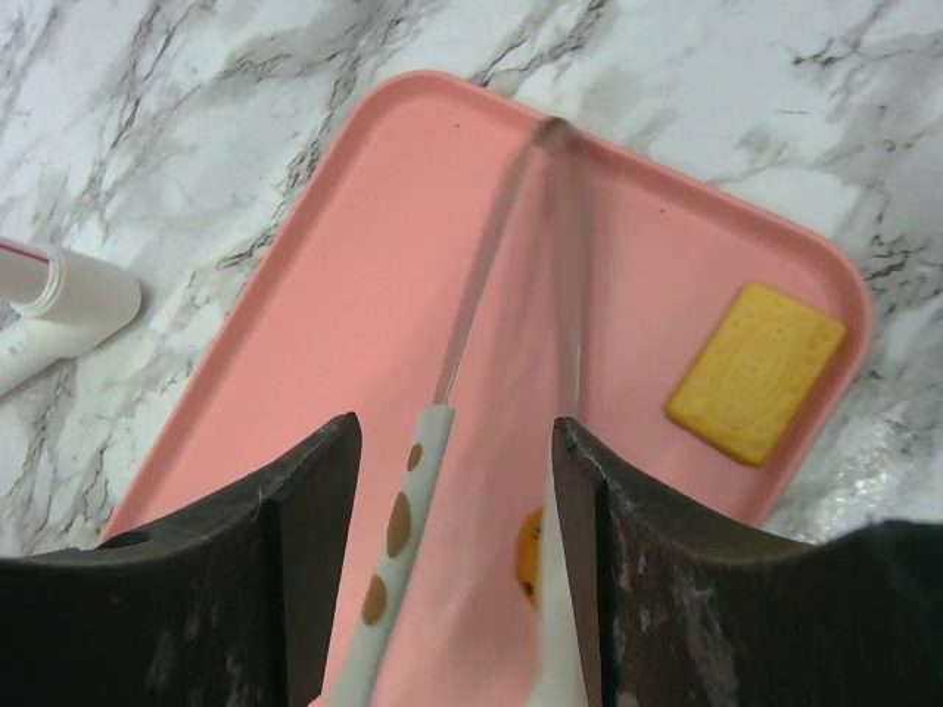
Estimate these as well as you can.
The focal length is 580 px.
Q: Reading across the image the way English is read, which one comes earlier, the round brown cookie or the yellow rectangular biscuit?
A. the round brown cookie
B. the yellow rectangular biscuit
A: A.
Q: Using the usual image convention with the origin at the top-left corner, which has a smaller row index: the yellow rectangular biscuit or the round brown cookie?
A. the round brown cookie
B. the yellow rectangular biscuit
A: B.
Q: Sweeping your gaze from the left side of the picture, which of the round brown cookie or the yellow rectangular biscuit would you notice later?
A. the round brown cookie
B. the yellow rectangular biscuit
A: B.
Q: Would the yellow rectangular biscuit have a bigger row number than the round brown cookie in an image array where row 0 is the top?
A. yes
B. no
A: B.
